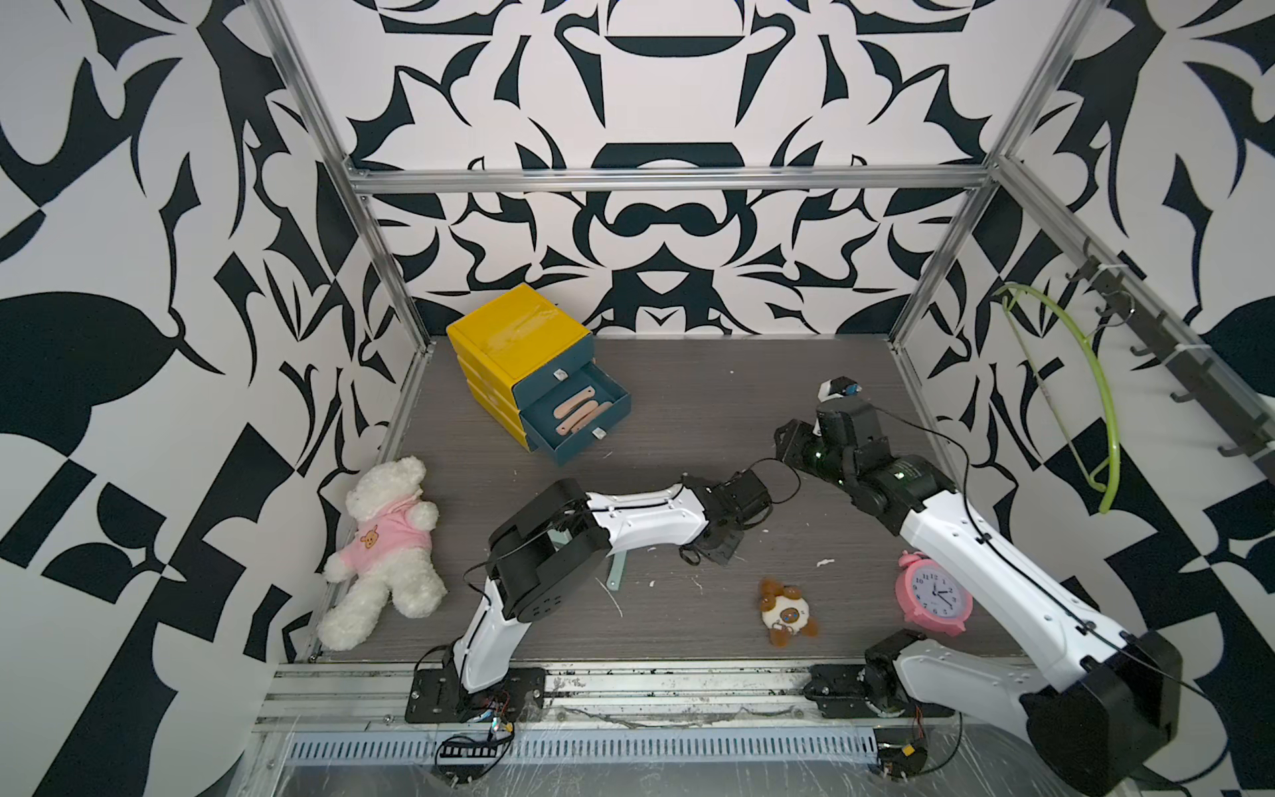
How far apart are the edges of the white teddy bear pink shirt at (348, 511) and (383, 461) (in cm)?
9.5
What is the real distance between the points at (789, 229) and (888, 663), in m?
0.80
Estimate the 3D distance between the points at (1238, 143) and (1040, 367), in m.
0.36
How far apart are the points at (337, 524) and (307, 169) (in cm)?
63.9
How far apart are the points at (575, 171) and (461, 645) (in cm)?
80.6
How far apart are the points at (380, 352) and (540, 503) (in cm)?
74.6
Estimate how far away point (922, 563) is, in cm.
85.8
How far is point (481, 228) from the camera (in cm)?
103.4
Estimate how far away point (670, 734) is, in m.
0.73
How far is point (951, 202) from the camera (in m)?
1.00
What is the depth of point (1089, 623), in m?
0.42
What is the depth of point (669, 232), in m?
1.05
